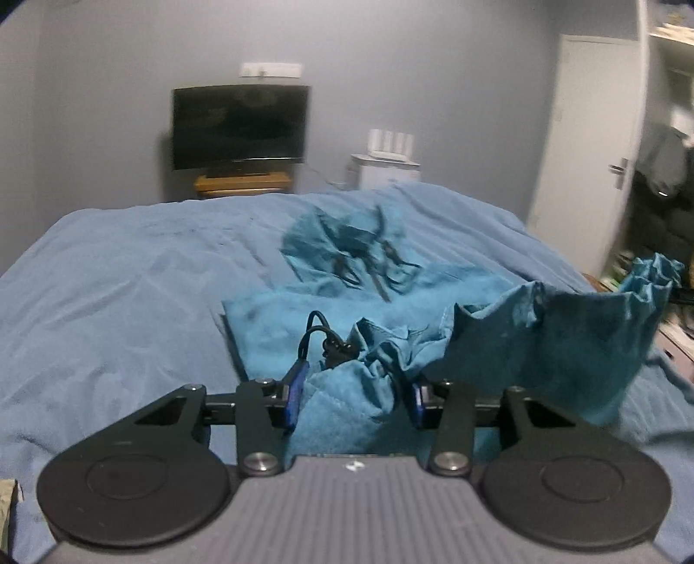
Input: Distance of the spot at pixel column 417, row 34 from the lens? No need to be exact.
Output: 1.9 m
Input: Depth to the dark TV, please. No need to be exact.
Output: 1.8 m
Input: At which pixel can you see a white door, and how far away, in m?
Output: column 581, row 143, 2.2 m
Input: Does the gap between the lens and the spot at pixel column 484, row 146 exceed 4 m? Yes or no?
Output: no
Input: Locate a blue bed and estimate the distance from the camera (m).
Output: column 129, row 282, 0.6 m
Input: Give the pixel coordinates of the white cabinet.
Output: column 385, row 169
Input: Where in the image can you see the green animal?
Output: This photo doesn't show any green animal.
